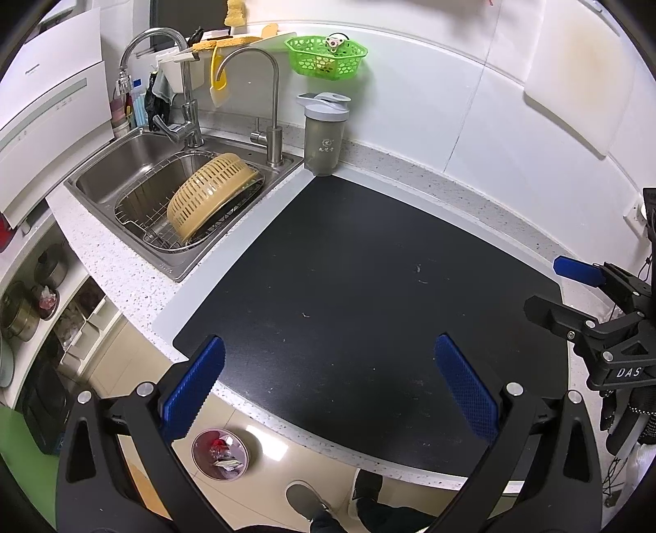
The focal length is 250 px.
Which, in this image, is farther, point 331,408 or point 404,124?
point 404,124

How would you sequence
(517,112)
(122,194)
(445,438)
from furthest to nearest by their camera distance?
1. (122,194)
2. (517,112)
3. (445,438)

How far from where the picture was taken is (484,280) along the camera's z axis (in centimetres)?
40.1

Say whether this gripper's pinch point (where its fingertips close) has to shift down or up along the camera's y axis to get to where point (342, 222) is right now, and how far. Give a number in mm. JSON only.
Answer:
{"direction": "up", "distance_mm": 110}

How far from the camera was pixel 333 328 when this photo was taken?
31.8 centimetres

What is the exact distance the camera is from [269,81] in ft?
1.601

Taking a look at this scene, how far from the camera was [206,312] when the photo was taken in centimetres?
30.6

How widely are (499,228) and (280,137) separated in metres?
0.544

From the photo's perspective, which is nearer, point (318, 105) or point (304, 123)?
point (318, 105)

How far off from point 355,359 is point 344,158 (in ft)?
1.509

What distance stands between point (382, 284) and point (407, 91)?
0.386 meters

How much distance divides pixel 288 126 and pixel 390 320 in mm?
517

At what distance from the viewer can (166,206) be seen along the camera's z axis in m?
0.566

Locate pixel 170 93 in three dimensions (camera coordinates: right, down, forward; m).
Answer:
(-0.480, -0.529, 0.524)

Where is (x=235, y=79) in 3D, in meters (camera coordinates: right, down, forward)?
(-0.248, -0.500, 0.509)

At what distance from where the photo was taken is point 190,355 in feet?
0.873

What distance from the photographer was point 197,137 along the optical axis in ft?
1.848

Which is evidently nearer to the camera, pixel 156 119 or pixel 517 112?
pixel 517 112

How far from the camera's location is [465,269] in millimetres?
410

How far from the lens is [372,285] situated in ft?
1.201

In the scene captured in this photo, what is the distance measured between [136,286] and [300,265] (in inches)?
10.55

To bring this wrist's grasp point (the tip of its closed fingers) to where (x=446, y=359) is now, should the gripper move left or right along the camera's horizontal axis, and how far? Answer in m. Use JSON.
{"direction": "right", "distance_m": 0.052}

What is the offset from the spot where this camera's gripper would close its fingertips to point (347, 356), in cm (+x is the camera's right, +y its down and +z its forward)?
(2.5, 7.8, 16.5)

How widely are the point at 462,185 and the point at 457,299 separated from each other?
0.272m

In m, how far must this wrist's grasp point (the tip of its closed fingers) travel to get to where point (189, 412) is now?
0.081

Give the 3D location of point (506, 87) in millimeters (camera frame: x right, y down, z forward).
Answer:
(336, -335, 289)

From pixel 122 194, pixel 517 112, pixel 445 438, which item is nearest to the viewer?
pixel 445 438
